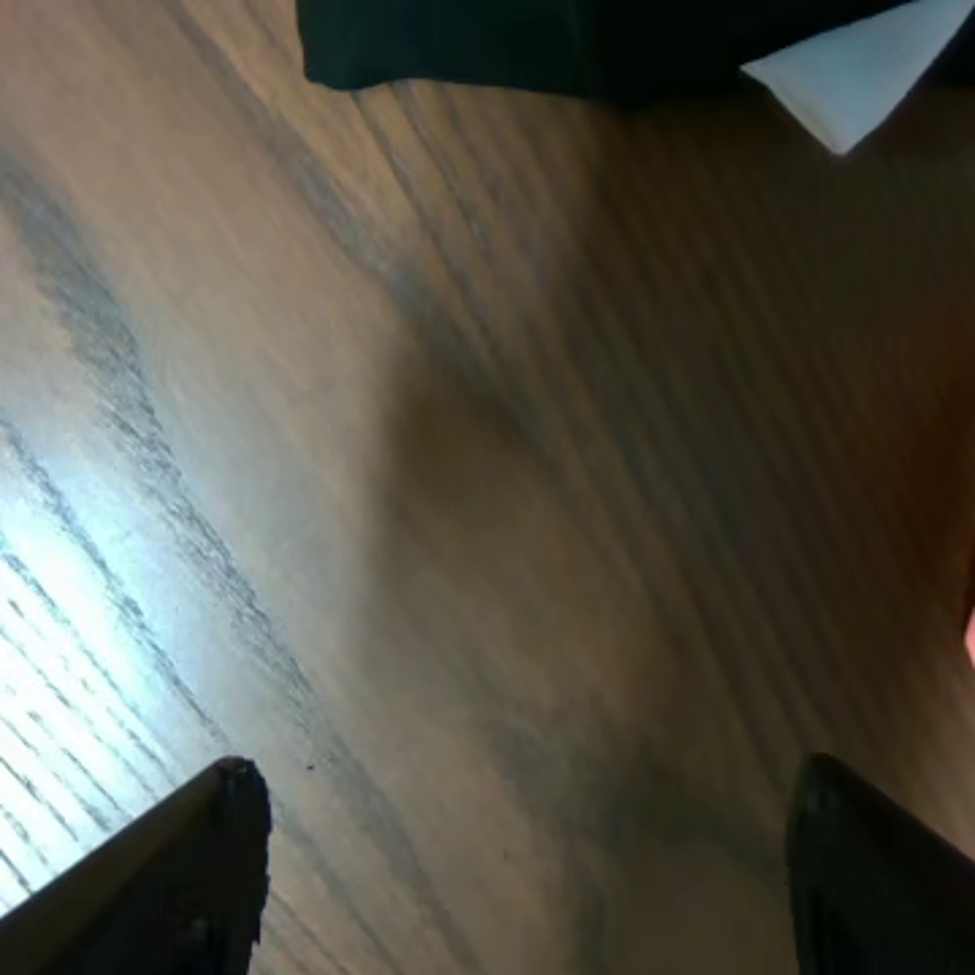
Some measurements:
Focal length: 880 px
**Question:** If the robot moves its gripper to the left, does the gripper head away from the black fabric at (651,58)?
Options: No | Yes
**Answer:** Yes

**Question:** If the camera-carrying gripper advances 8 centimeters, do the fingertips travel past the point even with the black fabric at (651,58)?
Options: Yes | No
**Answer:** Yes

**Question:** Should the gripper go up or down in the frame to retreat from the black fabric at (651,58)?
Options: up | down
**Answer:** down

